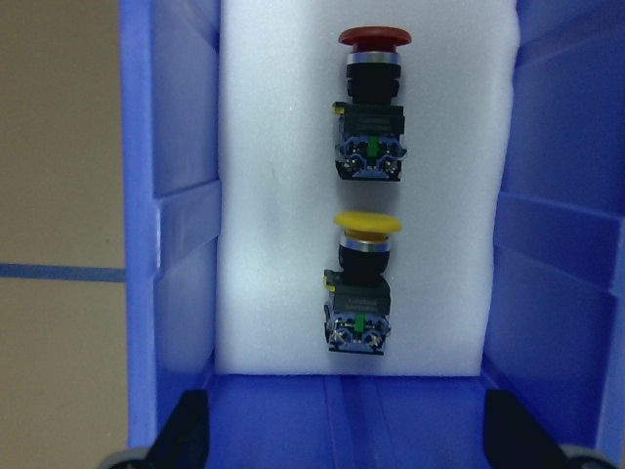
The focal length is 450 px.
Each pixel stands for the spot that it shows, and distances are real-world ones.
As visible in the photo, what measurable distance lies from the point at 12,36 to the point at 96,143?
8.1cm

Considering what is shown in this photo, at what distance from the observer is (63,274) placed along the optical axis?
30.8 cm

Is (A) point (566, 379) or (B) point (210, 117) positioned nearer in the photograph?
(A) point (566, 379)

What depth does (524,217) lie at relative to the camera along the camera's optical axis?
241 millimetres

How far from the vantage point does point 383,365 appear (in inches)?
11.42

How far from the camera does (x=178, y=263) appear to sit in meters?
0.196

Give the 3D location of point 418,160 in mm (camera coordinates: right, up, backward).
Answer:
(61, 45, -269)

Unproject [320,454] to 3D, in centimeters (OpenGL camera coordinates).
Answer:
(0.3, -10.9, -22.7)

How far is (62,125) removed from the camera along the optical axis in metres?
0.290

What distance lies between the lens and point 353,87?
0.238 meters

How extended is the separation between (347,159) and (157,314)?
0.406ft

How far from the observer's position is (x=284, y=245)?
27.8 cm

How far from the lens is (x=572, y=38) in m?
0.207

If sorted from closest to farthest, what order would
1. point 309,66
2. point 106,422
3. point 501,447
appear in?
1. point 501,447
2. point 309,66
3. point 106,422

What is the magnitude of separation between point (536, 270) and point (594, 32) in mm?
111

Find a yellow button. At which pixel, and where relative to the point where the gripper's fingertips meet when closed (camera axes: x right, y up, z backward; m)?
(363, 283), offset (0.015, 0.031, -0.094)

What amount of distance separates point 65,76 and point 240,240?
0.501 feet

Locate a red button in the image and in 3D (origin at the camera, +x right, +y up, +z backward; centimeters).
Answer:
[371,107], at (2.9, 6.6, -23.4)

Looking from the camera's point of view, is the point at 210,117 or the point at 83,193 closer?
the point at 210,117
